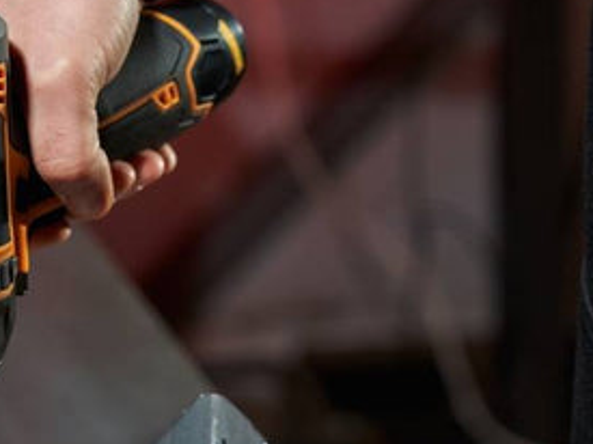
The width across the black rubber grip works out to 39 millimeters.
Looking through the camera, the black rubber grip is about 1156 millimeters away.
